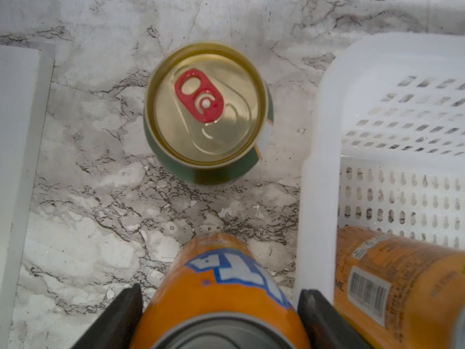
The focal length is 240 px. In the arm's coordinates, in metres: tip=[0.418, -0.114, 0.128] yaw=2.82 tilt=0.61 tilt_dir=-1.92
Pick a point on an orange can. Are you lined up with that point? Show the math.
Orange can: pixel (220, 317)
Where the gripper would land, going straight down: (218, 300)
Error right in the picture ≈ 0.001 m
Error up in the picture ≈ 0.007 m (measured parallel to the ground, though from here the point appears below the landing spot)
Picture right, in the arm's axes = (cos(yaw), sin(yaw)) = (cos(2.82), sin(2.82)) = (-0.949, 0.316)
Picture up, in the arm's axes = (-sin(yaw), cos(yaw)) = (-0.316, -0.949)
Move = error right · picture right + error up · picture up = 0.001 · (-0.949, 0.316) + 0.007 · (-0.316, -0.949) = (-0.003, -0.006) m
Target = tip + move = (0.418, -0.114) + (-0.003, -0.006) = (0.415, -0.120) m
Distance to move = √((-0.003)² + (-0.006)²) = 0.007 m
Lined up (within 0.02 m)? 0.007 < 0.02, so yes
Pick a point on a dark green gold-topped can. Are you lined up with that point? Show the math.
Dark green gold-topped can: pixel (208, 106)
Where the gripper would land, going straight down: (218, 300)
Error right in the picture ≈ -0.003 m
Error up in the picture ≈ 0.076 m
Picture right, in the arm's axes = (cos(yaw), sin(yaw)) = (cos(2.82), sin(2.82)) = (-0.949, 0.316)
Picture up, in the arm's axes = (-sin(yaw), cos(yaw)) = (-0.316, -0.949)
Move = error right · picture right + error up · picture up = -0.003 · (-0.949, 0.316) + 0.076 · (-0.316, -0.949) = (-0.021, -0.073) m
Target = tip + move = (0.418, -0.114) + (-0.021, -0.073) = (0.397, -0.187) m
Distance to move = √((-0.021)² + (-0.073)²) = 0.076 m
Lined up (within 0.02 m)? 0.076 ≥ 0.02, so no
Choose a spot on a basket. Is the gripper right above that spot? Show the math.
Basket: pixel (432, 111)
Where the gripper would land, going straight down: (218, 300)
Error right in the picture ≈ 0.136 m
Error up in the picture ≈ 0.089 m
Picture right, in the arm's axes = (cos(yaw), sin(yaw)) = (cos(2.82), sin(2.82)) = (-0.949, 0.316)
Picture up, in the arm's axes = (-sin(yaw), cos(yaw)) = (-0.316, -0.949)
Move = error right · picture right + error up · picture up = 0.136 · (-0.949, 0.316) + 0.089 · (-0.316, -0.949) = (-0.157, -0.041) m
Target = tip + move = (0.418, -0.114) + (-0.157, -0.041) = (0.261, -0.155) m
Distance to move = √((-0.157)² + (-0.041)²) = 0.162 m
Lined up (within 0.02 m)? 0.162 ≥ 0.02, so no
